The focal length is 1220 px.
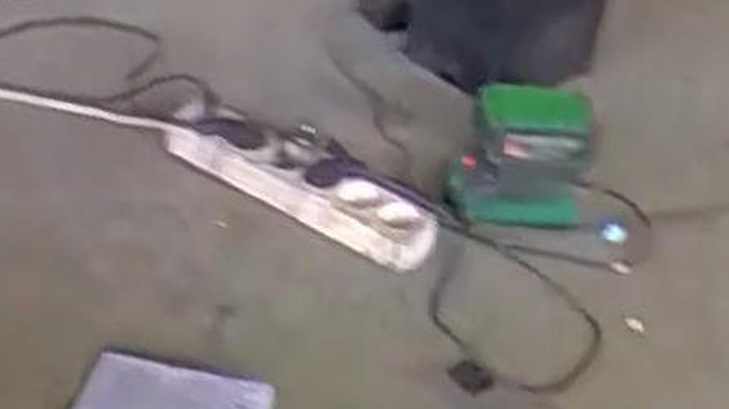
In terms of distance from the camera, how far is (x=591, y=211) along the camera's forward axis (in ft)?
3.96

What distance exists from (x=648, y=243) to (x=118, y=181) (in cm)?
52.4

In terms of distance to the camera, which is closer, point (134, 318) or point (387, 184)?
point (134, 318)

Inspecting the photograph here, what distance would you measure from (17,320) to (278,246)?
0.24 meters

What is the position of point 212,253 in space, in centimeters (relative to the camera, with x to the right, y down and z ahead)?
(-13.7, 4.4, 110.6)

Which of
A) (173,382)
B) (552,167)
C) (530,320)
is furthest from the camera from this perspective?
(552,167)

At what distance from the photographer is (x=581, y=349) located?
3.318ft

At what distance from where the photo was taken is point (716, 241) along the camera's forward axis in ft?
4.05

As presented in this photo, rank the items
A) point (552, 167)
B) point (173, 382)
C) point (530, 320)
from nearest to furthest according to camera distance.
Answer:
point (173, 382), point (530, 320), point (552, 167)

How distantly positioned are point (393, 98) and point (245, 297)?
13.54 inches

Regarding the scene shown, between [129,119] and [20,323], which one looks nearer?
[20,323]

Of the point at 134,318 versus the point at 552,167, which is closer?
the point at 134,318

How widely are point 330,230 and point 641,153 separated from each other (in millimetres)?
364

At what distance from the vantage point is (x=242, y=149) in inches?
44.82

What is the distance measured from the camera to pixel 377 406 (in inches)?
37.27

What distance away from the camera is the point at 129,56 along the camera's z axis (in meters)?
1.32

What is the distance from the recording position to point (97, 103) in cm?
123.8

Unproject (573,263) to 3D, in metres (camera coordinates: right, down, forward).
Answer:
(0.195, 0.055, 1.132)

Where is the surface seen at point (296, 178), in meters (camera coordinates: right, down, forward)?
(-0.063, -0.024, 1.123)

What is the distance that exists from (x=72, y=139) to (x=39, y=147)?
0.04m

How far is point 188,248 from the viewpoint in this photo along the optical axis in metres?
1.11

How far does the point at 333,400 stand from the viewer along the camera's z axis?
944mm

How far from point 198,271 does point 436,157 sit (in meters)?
0.28
